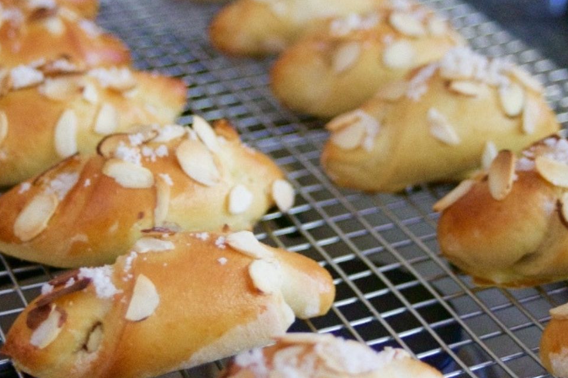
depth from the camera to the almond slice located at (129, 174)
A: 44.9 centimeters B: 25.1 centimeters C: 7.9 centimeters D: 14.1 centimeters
A
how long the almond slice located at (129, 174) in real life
1.8 centimeters
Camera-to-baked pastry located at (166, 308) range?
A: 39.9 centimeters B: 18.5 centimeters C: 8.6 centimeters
A
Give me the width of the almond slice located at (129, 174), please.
0.8 centimeters
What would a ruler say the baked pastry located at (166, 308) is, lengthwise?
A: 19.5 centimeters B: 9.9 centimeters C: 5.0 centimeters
B
